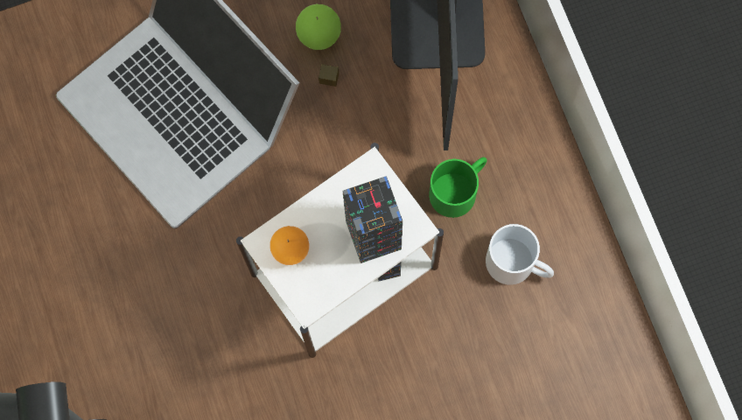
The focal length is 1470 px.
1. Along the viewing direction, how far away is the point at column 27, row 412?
around 6.3 feet
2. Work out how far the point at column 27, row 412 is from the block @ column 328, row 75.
around 3.2 feet
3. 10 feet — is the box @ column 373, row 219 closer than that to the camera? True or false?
true
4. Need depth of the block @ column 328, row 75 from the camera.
around 8.7 feet
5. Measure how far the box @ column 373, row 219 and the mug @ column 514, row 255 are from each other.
around 1.7 feet
